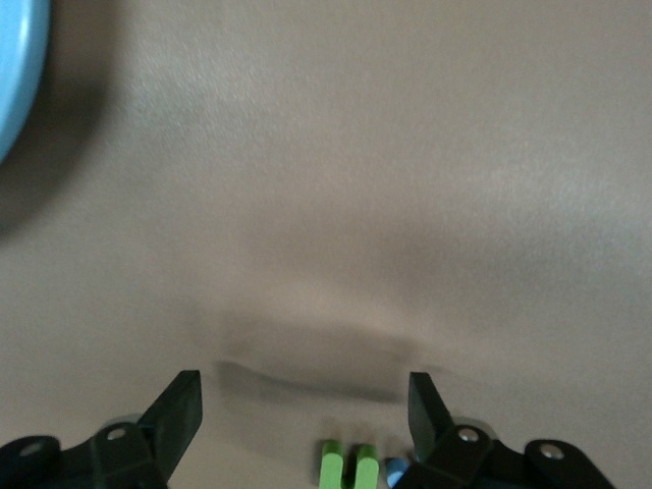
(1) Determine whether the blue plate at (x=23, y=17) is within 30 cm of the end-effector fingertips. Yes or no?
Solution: yes
